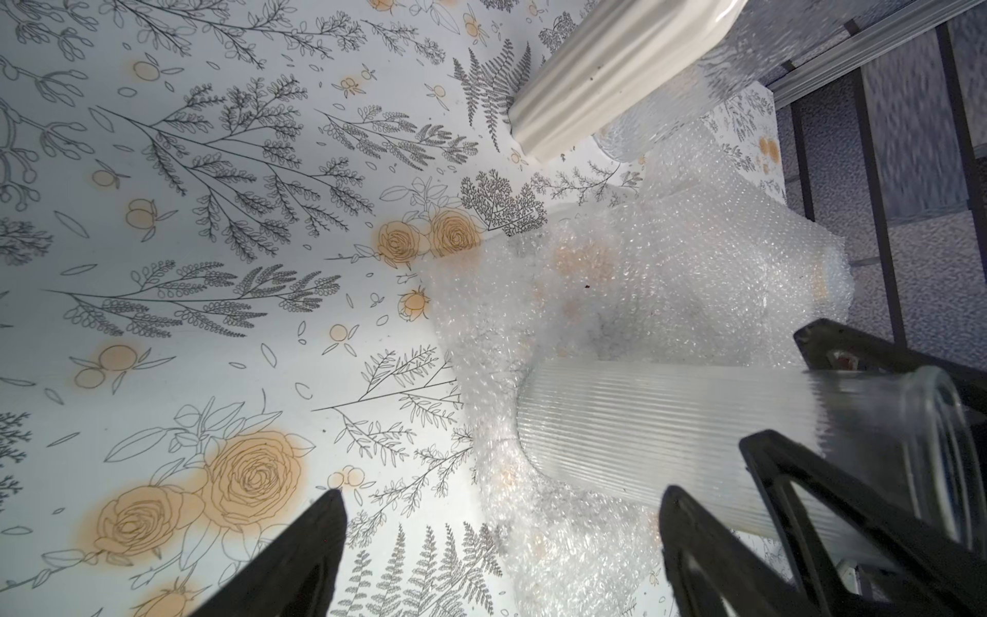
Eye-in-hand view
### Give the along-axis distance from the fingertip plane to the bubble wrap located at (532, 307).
around 7.3 in

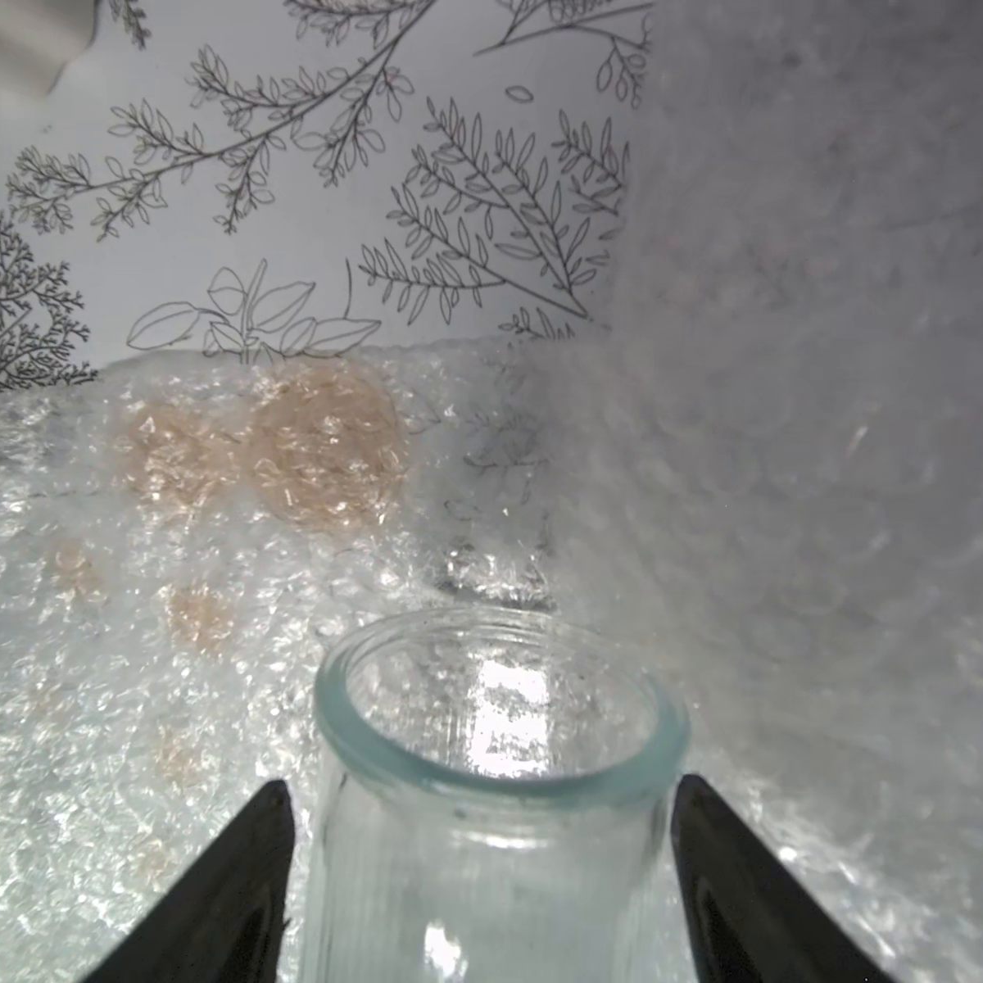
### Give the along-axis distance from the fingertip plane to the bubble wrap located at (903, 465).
around 1.9 in

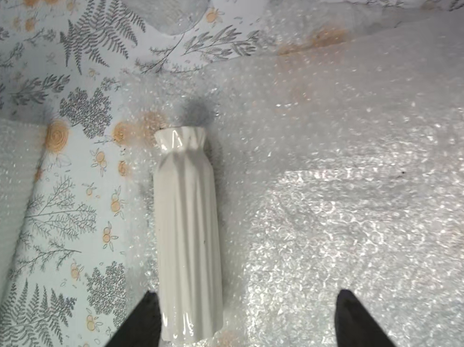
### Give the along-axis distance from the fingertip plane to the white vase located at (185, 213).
around 6.5 in

